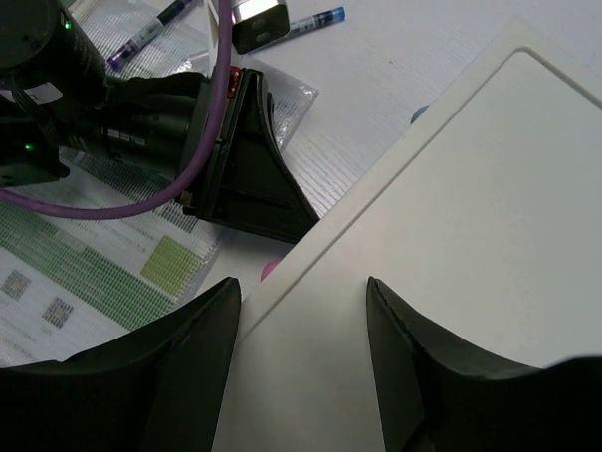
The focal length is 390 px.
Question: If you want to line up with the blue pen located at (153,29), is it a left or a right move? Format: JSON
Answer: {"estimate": "left"}

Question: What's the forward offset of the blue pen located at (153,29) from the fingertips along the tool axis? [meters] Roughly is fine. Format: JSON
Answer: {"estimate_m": 0.28}

